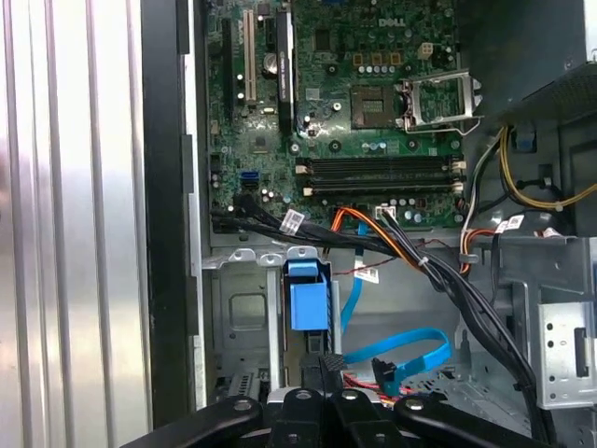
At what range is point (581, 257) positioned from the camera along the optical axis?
0.724ft

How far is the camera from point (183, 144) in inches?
7.78

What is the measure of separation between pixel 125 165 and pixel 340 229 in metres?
0.222

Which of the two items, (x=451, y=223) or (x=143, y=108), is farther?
(x=451, y=223)

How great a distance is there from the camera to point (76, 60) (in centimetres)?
36.7

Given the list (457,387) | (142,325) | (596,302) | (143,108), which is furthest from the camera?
(142,325)

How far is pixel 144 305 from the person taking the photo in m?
0.364

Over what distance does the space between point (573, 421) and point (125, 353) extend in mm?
367

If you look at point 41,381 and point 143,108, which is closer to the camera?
point 143,108

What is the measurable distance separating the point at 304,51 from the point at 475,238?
23.8 centimetres

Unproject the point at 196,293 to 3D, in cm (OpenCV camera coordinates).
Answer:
(-5.4, 3.5, 19.9)

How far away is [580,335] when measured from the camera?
212 millimetres

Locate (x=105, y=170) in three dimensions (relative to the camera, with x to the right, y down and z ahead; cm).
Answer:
(-18.9, -5.8, 36.6)

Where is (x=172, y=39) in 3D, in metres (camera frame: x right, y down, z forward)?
(-0.065, -0.099, 0.194)

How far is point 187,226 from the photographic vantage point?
0.198 m

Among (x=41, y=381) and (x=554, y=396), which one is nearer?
(x=554, y=396)

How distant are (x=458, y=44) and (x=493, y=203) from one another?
16.2cm

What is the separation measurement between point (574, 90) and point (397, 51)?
15.7cm

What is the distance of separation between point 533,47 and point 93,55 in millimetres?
392

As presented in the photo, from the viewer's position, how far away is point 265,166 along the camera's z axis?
0.352 m

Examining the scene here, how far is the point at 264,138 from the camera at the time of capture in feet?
1.155

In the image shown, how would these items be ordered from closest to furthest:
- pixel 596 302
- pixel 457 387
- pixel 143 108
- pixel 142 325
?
1. pixel 143 108
2. pixel 596 302
3. pixel 457 387
4. pixel 142 325

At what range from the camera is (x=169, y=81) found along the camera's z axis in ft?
0.633
